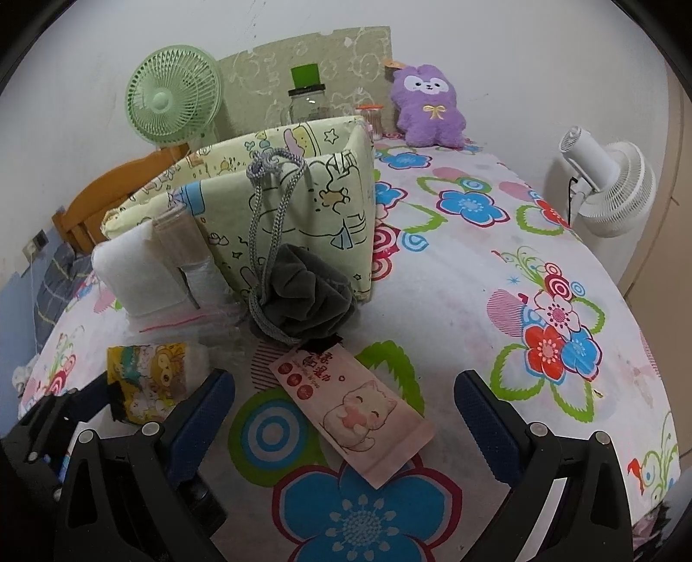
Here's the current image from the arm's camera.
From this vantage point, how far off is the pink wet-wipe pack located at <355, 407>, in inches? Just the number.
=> 4.7
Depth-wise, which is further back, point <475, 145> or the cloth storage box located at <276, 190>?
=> point <475, 145>
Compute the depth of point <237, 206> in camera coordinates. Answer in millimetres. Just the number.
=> 127
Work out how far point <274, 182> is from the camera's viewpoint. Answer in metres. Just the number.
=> 0.116
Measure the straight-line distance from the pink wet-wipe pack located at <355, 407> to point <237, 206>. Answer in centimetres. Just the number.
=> 11.7
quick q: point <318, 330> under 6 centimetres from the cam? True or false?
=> False
